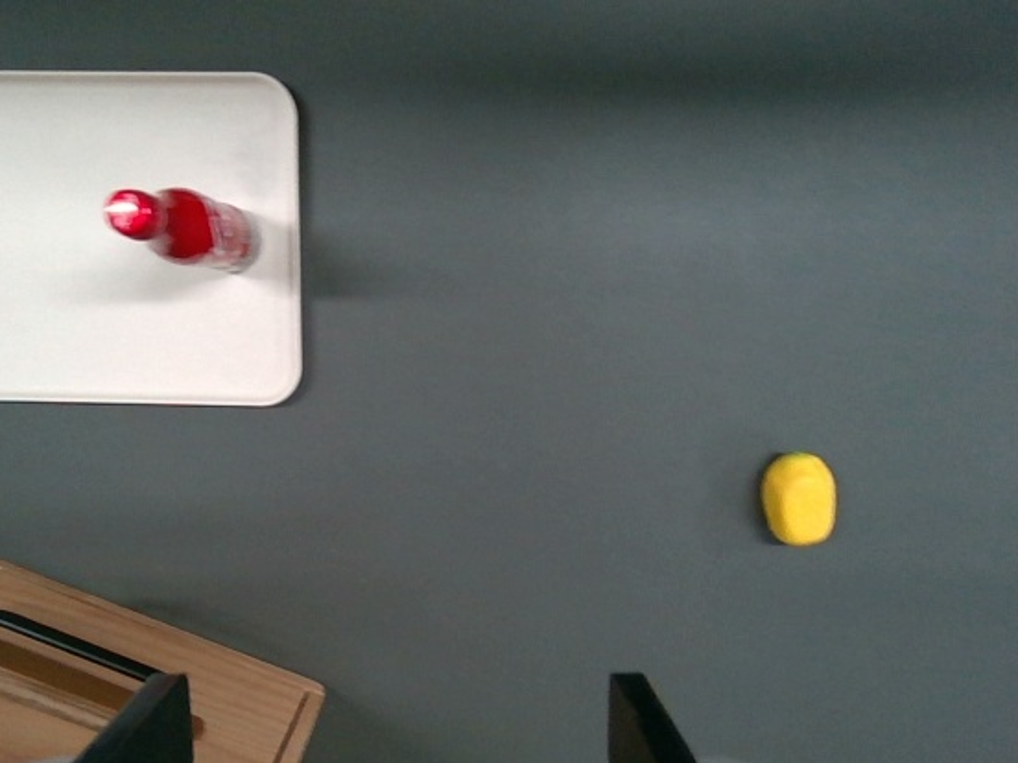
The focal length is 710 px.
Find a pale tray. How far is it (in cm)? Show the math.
Pixel: (23, 312)
Edge pixels: (68, 403), (71, 73)
Size in the image = √((71 − 68)² + (403 − 73)²) = 330 px
True size ≈ 26.9 cm
Distance = focal length × true size ÷ size in the image = 710 × 26.9 ÷ 330 = 57.9 cm
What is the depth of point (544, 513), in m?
0.623
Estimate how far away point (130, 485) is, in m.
0.629
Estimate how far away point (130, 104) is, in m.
0.569
